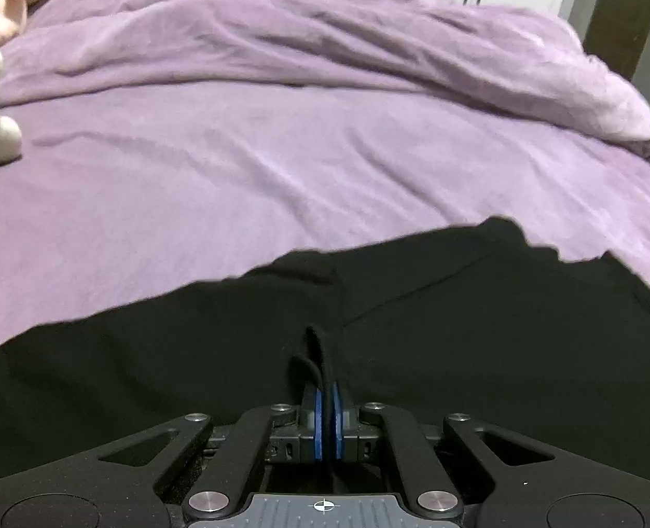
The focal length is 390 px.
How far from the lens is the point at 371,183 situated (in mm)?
331

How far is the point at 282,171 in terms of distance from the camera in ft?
1.083

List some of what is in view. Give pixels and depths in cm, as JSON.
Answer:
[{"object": "rumpled duvet", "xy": [373, 41], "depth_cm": 52.2}, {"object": "purple bedspread", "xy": [270, 160], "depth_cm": 34.3}, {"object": "black garment", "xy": [425, 326], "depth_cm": 21.4}]

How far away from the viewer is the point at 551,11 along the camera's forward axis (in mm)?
1374

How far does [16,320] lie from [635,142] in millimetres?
1012

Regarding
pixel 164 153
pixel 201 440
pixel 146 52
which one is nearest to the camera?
pixel 201 440

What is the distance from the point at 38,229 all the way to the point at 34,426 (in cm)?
17.1

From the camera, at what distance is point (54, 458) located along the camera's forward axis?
0.132 metres

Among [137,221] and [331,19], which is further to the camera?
[331,19]

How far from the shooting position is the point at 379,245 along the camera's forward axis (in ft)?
0.845

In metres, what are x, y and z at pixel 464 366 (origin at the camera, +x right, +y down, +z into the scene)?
(0.076, 0.055, 0.197)

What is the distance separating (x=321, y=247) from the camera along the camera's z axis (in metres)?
0.264

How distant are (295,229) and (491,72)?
1.591ft

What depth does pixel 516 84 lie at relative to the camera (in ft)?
1.770

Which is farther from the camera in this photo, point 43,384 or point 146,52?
point 146,52

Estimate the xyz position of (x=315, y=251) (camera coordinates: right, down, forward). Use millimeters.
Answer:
(-6, -8, 246)

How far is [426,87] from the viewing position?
54.9 centimetres

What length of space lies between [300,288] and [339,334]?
0.121 feet
